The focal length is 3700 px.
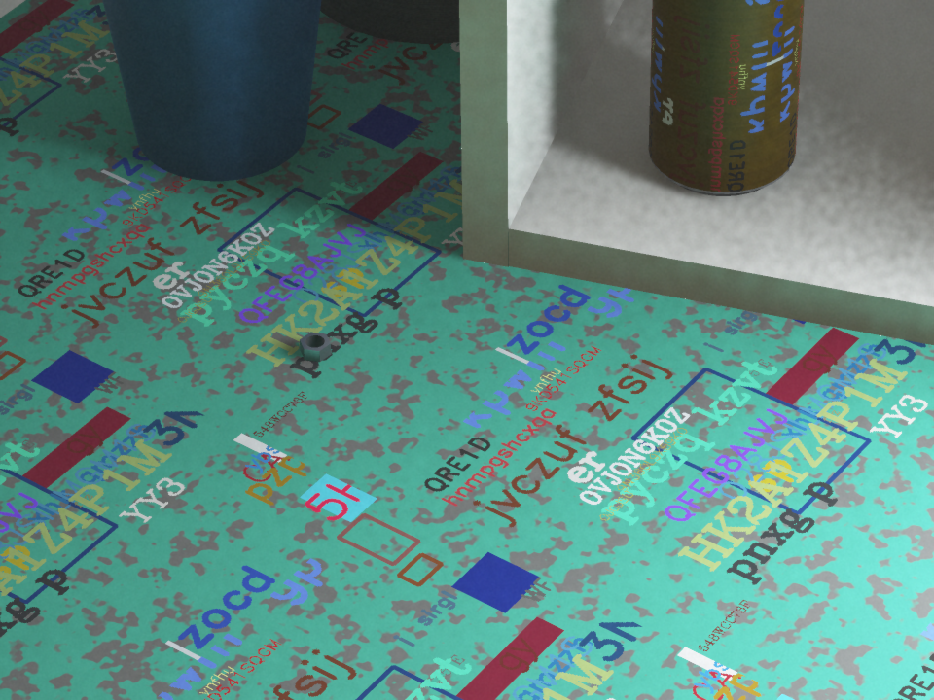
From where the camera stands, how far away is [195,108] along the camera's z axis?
1.336 meters

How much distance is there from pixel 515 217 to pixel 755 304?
9.2cm

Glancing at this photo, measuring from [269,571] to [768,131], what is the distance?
0.820 ft

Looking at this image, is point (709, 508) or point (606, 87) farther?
point (606, 87)

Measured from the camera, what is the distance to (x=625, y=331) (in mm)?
1292

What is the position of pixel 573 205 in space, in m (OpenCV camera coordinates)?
(0.038, -0.052, 1.320)

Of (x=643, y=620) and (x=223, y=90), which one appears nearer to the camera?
(x=643, y=620)

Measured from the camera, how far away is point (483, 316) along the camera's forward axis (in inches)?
51.15

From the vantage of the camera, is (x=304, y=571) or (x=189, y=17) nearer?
(x=304, y=571)

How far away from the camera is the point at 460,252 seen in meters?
1.328

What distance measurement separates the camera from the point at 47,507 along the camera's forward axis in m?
1.224

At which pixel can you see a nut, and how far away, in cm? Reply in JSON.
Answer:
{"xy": [316, 342], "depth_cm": 128.6}

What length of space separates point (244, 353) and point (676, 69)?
180 millimetres

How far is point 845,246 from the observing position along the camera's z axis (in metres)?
1.300

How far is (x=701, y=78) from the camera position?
1.288 m

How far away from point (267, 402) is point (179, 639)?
118mm

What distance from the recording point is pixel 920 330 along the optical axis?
4.205ft

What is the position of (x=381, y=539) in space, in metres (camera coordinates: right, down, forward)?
(-0.028, 0.062, 1.210)
